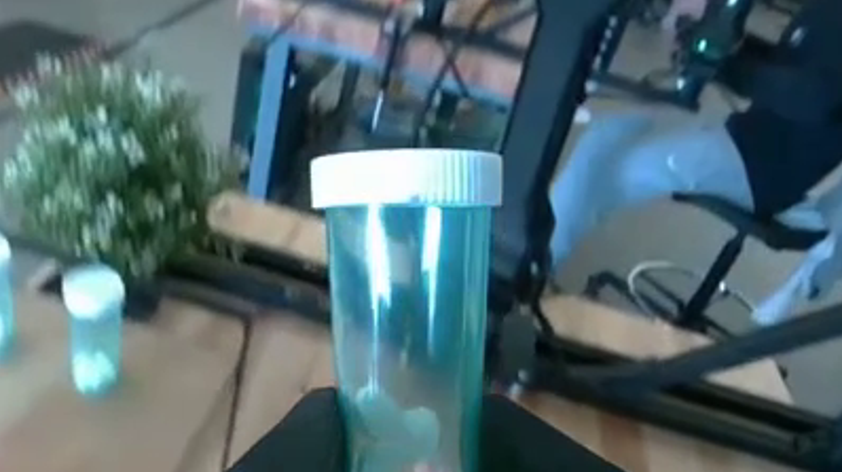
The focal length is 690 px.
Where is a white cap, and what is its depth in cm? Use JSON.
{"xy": [377, 176], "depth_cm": 9.3}
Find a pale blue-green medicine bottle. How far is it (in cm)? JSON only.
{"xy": [409, 202], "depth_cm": 9.3}
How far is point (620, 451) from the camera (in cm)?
60.8
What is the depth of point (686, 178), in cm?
157.2
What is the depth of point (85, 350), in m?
0.338
